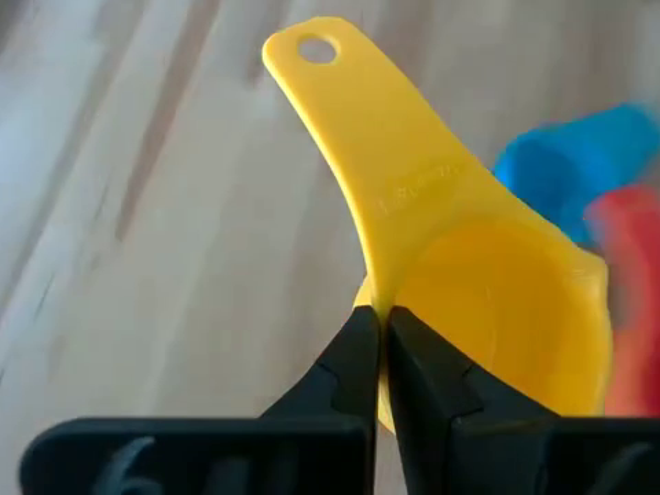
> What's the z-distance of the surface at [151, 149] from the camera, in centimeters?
Depth: 25.5 cm.
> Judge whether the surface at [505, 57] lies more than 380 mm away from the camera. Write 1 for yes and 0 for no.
0
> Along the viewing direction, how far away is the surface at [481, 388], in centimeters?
Roughly 6.6 cm from the viewpoint.
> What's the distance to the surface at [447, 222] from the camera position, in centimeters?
I'd estimate 11.1 cm.
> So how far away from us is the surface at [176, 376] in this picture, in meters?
I'd estimate 0.222 m.
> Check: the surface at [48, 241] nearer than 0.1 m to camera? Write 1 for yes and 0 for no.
0
